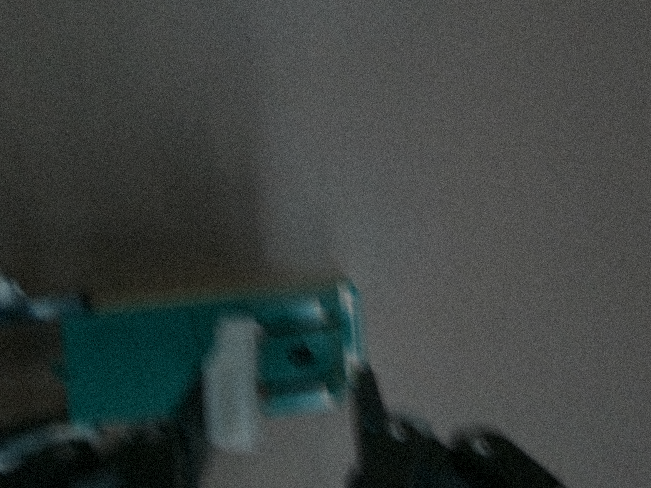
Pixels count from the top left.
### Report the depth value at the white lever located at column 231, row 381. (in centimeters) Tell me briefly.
Looks like 14.6 centimetres.

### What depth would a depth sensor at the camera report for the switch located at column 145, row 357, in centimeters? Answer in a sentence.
It's roughly 18.1 centimetres from the lens.

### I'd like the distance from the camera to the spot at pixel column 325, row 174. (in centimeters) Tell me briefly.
22.1 centimetres or so.

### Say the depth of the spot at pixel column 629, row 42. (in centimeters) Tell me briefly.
Maybe 24.4 centimetres.

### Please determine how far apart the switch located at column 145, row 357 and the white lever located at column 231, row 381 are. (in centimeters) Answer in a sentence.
It's about 5.4 centimetres.

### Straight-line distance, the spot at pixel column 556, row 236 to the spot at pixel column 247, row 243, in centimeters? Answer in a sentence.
It comes to 15.6 centimetres.

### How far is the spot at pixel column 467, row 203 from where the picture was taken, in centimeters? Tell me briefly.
Around 23.2 centimetres.

